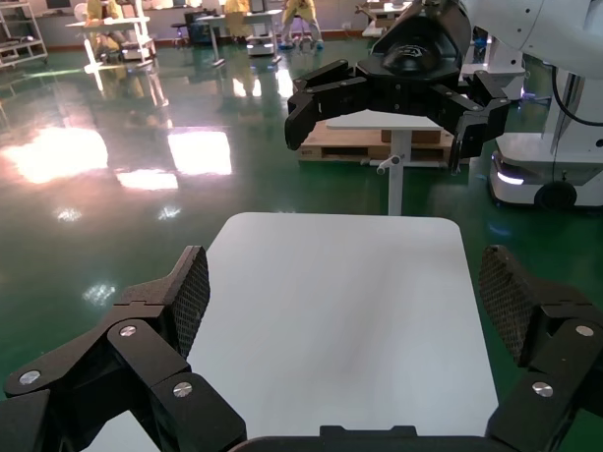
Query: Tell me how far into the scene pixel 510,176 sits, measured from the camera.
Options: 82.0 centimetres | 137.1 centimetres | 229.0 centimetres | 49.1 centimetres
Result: 229.0 centimetres
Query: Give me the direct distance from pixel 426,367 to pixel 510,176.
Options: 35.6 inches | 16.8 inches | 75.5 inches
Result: 75.5 inches
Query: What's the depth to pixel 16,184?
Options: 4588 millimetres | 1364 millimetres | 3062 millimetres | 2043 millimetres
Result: 3062 millimetres
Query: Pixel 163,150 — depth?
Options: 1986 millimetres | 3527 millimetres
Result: 3527 millimetres
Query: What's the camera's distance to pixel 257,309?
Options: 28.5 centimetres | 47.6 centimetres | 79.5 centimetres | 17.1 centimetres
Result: 79.5 centimetres
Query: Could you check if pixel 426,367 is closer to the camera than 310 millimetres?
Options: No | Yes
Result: No
